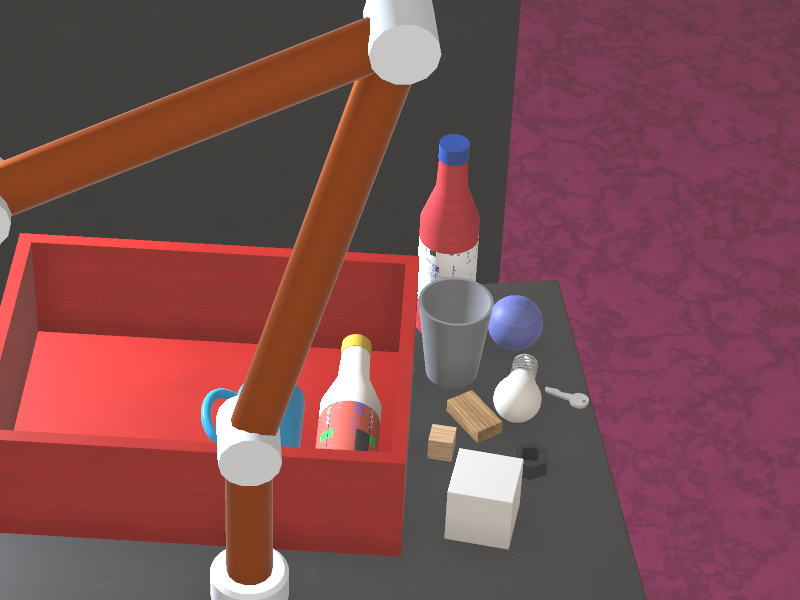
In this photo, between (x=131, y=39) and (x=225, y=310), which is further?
(x=131, y=39)

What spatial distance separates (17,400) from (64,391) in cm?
5.4

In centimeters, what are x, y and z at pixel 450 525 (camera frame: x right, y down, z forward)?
(4.7, 21.1, 231.4)

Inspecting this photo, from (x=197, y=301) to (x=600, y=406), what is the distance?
48.20 inches

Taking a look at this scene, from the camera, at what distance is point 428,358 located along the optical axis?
2477mm

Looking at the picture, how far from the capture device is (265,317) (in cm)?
250.4

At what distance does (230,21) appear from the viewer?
2.79m

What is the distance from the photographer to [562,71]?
4260mm

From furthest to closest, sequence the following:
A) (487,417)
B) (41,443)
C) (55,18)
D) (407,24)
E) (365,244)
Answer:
(365,244)
(55,18)
(487,417)
(41,443)
(407,24)

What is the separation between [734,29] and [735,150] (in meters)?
0.36

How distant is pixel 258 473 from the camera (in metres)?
2.12

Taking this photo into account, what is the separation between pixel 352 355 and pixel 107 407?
24.8 cm

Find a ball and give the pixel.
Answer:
(515,323)

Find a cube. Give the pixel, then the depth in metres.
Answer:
(483, 498), 2.283 metres

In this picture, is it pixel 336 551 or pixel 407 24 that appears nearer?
pixel 407 24

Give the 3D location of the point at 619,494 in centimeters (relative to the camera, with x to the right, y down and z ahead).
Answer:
(30.8, 27.3, 346.3)

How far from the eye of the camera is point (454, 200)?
2444 mm

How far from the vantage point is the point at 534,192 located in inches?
157.21

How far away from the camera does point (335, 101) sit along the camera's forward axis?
2.88 m
